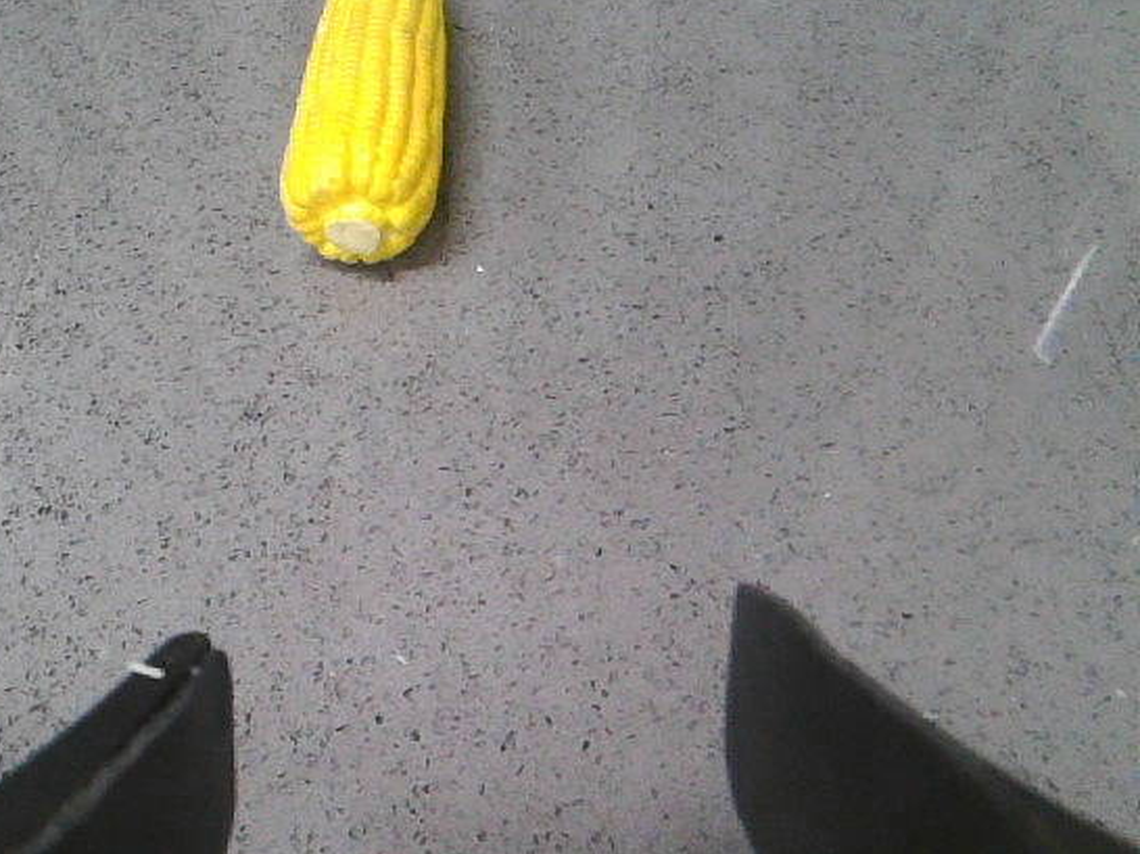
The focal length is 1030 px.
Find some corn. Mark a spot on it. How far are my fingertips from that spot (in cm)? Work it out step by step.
Where the fingertips would meet: pixel (491, 702), depth ≈ 11.7 cm
Corn: pixel (364, 101), depth ≈ 33.4 cm
Forward = object depth - fingertip depth = 33.4 - 11.7 = 21.7 cm
Right of the fingertips ≈ -3.6 cm
Down from the fingertips ≈ -13.5 cm
Distance = sqrt(forward^2 + right^2 + down^2) = sqrt(21.7^2 + (-3.6)^2 + (-13.5)^2) = 25.8 cm
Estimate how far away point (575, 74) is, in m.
0.416
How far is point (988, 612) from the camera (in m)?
0.273
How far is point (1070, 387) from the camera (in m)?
0.317
